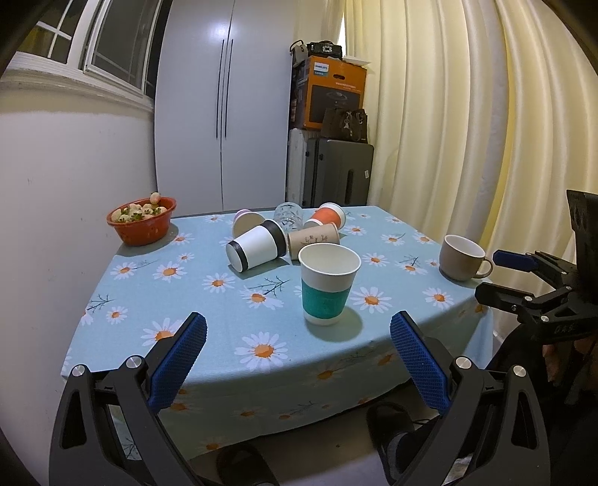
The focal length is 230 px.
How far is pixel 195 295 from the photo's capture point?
325 mm

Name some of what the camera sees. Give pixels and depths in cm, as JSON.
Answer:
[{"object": "toppled black-rimmed white paper cup", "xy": [256, 248], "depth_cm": 37.8}, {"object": "upright teal-banded paper cup", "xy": [328, 283], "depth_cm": 25.1}, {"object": "daisy-print tablecloth", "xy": [209, 299], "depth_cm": 32.2}]

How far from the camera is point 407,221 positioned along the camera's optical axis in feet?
4.036

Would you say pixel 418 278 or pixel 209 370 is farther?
pixel 418 278

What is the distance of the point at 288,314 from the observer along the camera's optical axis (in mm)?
309

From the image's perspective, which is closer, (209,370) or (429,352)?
(429,352)

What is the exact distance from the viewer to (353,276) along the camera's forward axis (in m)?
0.259

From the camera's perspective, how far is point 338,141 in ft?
4.057

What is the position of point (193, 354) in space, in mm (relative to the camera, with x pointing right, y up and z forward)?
(-50, -49, 92)

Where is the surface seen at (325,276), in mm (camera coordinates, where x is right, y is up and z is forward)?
(27, -28, 245)

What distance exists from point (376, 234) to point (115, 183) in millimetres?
1135

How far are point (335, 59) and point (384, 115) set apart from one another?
0.529m

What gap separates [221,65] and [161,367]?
5.954 feet

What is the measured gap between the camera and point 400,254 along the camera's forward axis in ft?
1.583

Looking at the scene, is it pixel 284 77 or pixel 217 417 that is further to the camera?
pixel 284 77

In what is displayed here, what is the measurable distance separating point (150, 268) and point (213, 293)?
15.7cm

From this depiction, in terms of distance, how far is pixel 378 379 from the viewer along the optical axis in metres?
0.346

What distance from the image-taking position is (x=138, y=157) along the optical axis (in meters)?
1.092
